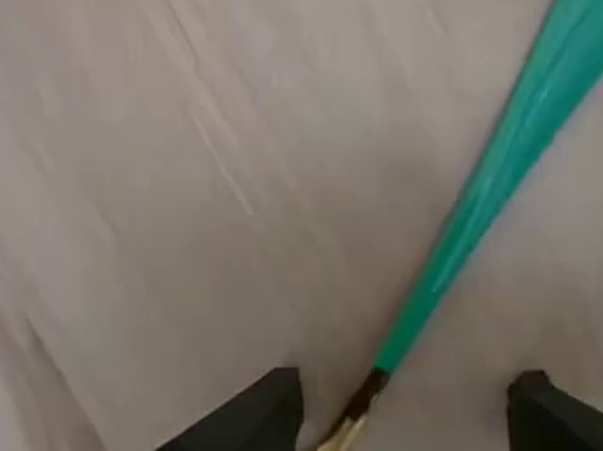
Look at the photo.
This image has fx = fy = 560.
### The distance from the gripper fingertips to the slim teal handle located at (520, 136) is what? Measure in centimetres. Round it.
5 cm.

